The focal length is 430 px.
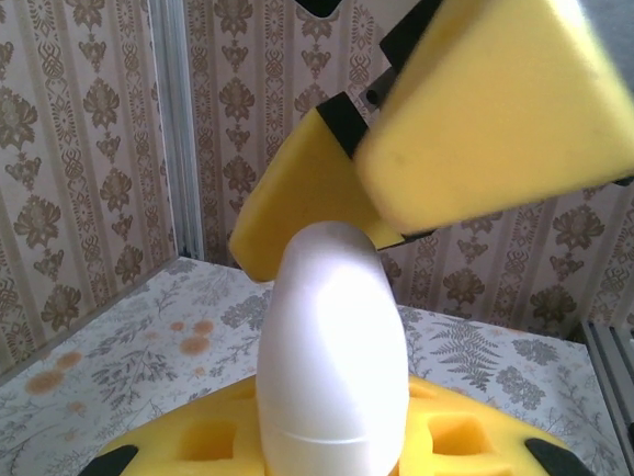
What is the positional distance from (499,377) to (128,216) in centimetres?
62.7

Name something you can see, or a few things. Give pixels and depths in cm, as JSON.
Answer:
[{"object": "white earbud", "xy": [328, 359], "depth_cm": 5.1}]

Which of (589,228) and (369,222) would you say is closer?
(369,222)

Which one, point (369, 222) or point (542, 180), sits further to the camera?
point (369, 222)

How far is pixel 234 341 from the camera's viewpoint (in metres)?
0.608

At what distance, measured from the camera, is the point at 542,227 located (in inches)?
25.20

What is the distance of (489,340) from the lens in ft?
2.062

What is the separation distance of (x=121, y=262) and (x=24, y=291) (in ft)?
0.568

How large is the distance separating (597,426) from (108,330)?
64.9 centimetres

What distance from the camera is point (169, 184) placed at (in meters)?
0.814

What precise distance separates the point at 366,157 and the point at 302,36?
0.659 m

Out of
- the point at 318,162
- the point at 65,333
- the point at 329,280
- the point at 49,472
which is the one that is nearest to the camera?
the point at 329,280

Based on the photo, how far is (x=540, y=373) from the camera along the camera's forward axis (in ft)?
1.860

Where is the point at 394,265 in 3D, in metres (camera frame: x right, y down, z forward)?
(0.136, 0.049, 0.754)

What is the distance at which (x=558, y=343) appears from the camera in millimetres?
626

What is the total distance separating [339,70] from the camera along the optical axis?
0.655 meters

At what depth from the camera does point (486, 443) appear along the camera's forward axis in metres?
0.062

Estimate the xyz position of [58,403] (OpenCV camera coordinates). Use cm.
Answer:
(-30.2, 19.3, 49.7)
